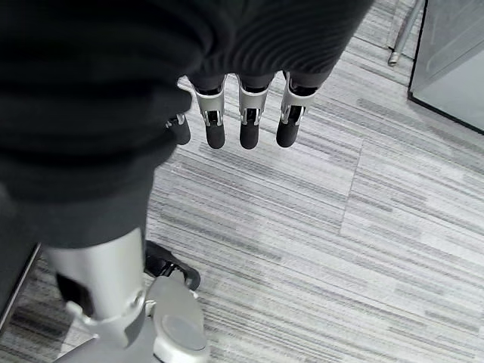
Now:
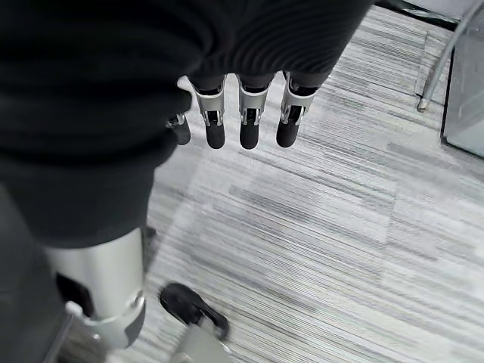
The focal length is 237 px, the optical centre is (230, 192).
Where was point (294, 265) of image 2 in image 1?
[263, 219]
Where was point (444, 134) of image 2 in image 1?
[411, 90]
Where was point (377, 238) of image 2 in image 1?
[341, 192]
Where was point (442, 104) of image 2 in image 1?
[411, 58]
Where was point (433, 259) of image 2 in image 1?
[389, 209]
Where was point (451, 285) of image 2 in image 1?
[402, 232]
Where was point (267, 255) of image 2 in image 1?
[237, 211]
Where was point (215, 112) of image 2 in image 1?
on the gripper
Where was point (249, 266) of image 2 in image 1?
[220, 222]
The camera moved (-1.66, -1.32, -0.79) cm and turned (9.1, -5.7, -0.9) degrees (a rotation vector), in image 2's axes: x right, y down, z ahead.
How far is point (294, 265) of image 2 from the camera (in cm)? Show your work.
In image 1: (263, 219)
Lens distortion: small
Without the rotation = (263, 219) rotated by (-9.1, 5.7, 0.9) degrees = (288, 260)
Parallax in x = 288 - 294 = -6 px, too small to triangulate
Estimated depth ≈ 58.8 cm
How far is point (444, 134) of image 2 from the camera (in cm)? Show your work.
In image 1: (411, 90)
Lens distortion: small
Without the rotation = (411, 90) rotated by (-9.1, 5.7, 0.9) degrees = (441, 129)
Parallax in y = 129 - 134 = -5 px, too small to triangulate
Estimated depth ≈ 69.0 cm
